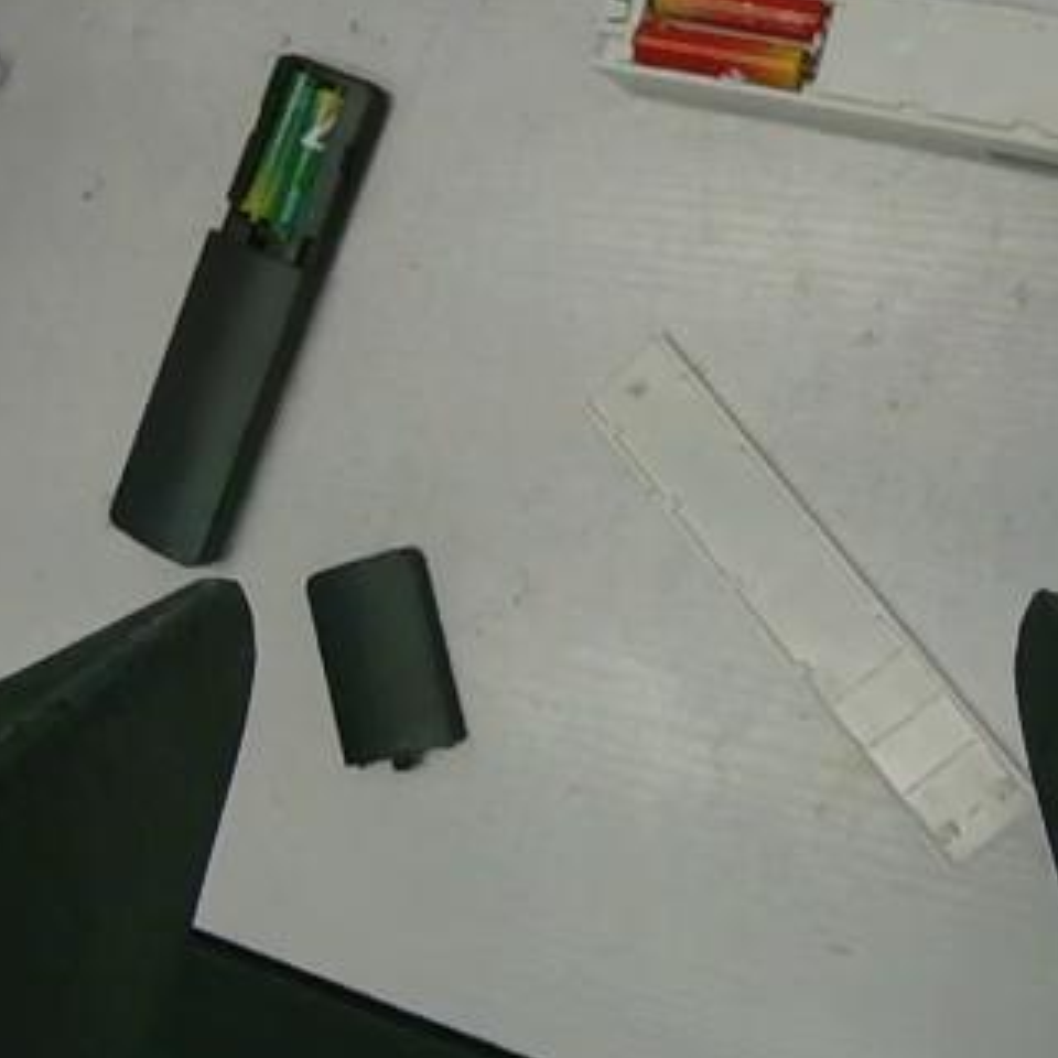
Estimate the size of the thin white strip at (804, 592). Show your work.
Real span ≈ 14.6 cm
Edge pixels: (625, 370), (997, 831)
Apparent span = √((997 − 625)² + (831 − 370)²) = 592 px
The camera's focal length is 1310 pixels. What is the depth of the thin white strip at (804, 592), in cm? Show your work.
Depth = focal length × real span / apparent span = 1310 × 14.6 / 592 = 32.3 cm
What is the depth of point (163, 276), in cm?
39.8
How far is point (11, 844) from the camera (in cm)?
9.2
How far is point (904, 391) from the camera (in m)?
0.32
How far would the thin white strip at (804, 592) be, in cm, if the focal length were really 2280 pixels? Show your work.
Depth = focal length × real span / apparent span = 2280 × 14.6 / 592 = 56.2 cm
